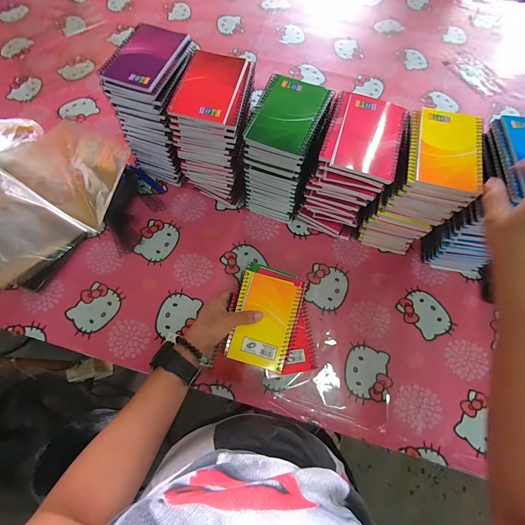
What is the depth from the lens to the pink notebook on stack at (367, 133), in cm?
39.1
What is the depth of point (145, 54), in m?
0.418
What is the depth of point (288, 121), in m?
0.397
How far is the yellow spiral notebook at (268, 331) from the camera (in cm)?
43.0
